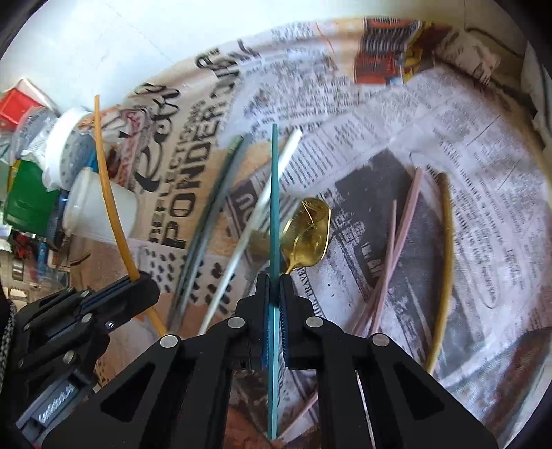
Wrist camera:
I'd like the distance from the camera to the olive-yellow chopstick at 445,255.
Looks like 10.1 cm.
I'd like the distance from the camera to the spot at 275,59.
Looks like 22.1 cm.
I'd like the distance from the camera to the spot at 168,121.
Looks like 28.4 cm.
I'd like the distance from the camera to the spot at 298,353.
Looks like 6.6 cm.
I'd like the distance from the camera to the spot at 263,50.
Looks like 20.2 cm.
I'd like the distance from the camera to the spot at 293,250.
Looks like 14.3 cm.
